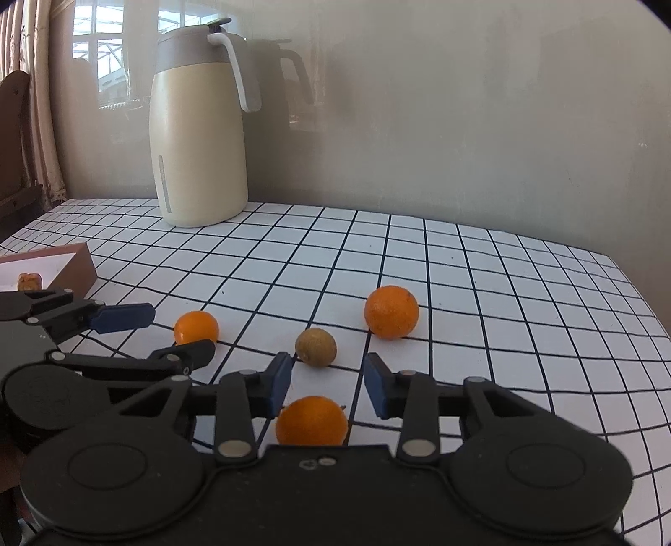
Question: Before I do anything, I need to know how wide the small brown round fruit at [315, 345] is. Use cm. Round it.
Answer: I'd put it at 3 centimeters.

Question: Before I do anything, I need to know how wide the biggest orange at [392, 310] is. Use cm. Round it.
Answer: I'd put it at 4 centimeters.

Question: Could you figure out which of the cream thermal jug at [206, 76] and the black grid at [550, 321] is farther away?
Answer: Looks like the cream thermal jug.

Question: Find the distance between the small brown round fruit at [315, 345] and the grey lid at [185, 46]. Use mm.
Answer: roughly 367 millimeters

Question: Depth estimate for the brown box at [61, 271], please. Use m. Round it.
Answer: That's 0.22 meters.

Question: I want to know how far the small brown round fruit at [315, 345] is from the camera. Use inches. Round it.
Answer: It's 8 inches away.

